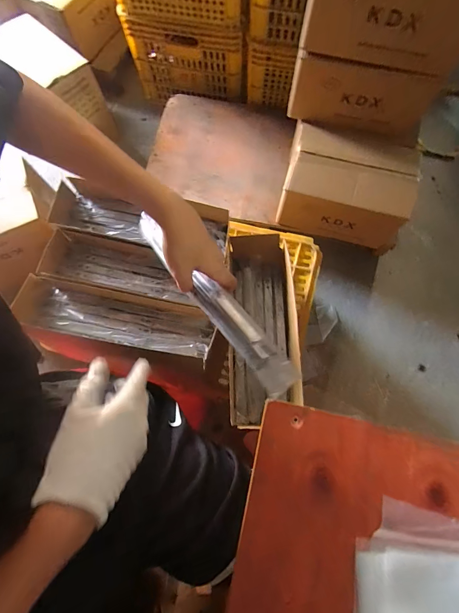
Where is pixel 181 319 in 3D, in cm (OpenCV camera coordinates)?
(-8.6, 2.3, 53.2)

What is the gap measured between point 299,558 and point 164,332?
1.214ft

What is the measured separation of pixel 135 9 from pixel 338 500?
1.297 m

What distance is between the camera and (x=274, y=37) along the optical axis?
32.55 inches

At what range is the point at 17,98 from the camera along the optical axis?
255 mm

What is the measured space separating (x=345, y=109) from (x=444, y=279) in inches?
25.39

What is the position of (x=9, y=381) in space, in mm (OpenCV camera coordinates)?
(-190, 65, 257)

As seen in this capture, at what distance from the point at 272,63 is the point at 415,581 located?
1157 mm

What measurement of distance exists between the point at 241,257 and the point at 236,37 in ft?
2.501

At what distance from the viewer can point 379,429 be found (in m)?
0.275

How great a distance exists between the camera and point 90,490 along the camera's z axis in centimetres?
23.9

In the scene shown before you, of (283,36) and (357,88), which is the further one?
(283,36)

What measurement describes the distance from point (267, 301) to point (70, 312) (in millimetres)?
364

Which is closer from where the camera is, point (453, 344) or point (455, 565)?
point (455, 565)

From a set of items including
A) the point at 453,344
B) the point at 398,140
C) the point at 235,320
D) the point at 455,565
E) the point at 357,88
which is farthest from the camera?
the point at 453,344

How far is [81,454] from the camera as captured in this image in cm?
25.4

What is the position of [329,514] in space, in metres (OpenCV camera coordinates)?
(0.087, 0.179, 0.256)

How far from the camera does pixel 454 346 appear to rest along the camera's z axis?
918 millimetres

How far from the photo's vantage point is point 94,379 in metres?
0.303

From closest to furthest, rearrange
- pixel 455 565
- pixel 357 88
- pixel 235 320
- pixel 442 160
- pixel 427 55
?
pixel 455 565, pixel 235 320, pixel 427 55, pixel 357 88, pixel 442 160

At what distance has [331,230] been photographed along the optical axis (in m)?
0.872

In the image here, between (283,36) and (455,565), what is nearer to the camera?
(455,565)

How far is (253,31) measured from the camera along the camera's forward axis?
2.740 feet
